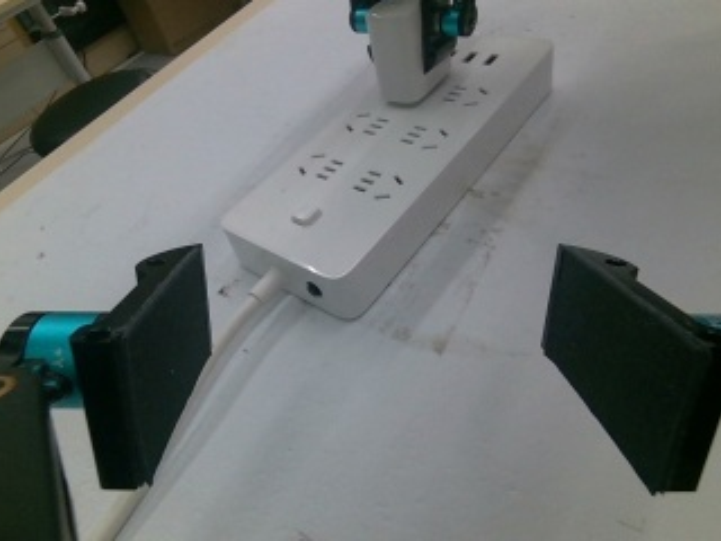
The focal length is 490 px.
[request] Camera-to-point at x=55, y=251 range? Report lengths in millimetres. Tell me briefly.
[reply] 318 millimetres.
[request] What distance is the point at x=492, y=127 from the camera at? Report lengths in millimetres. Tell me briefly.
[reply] Maybe 268 millimetres.
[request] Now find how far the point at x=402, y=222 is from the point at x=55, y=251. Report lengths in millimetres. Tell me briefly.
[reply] Somewhere around 243 millimetres.
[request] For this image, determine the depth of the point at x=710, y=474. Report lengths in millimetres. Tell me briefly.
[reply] Around 160 millimetres.
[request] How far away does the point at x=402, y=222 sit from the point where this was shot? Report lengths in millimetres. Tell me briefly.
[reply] Estimated at 228 millimetres.
